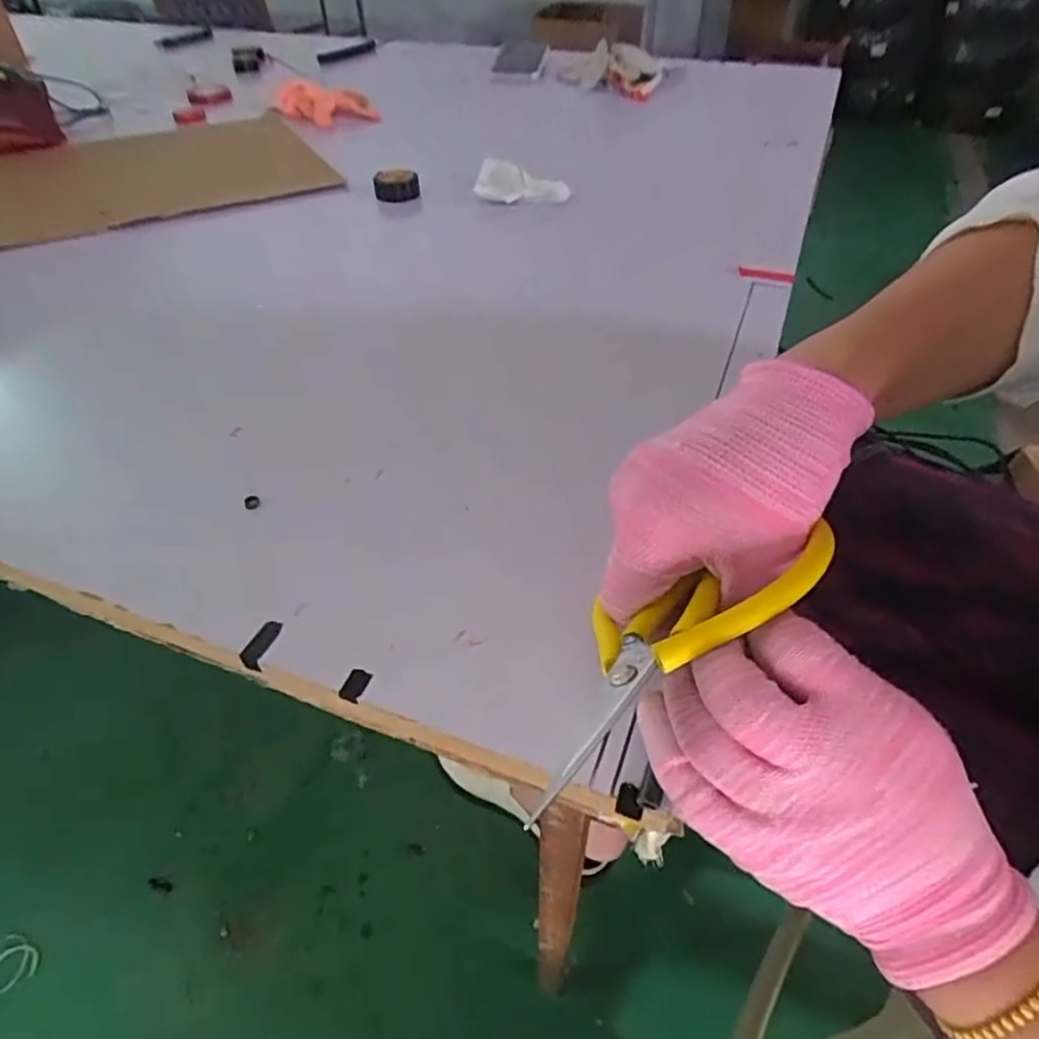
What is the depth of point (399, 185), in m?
0.655
